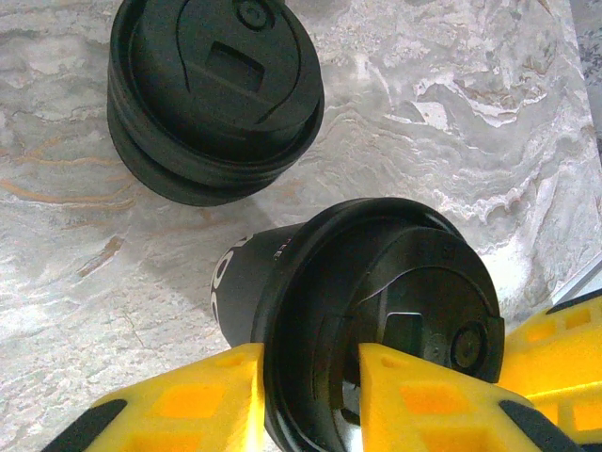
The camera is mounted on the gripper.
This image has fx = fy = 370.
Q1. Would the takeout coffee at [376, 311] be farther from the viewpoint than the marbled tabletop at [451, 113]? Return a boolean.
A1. False

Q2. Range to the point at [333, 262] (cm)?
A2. 10.0

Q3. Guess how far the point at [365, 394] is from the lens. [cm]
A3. 7.8

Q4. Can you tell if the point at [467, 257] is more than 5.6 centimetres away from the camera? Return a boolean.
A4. True

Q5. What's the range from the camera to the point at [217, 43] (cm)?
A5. 13.6

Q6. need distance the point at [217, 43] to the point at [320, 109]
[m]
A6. 0.052

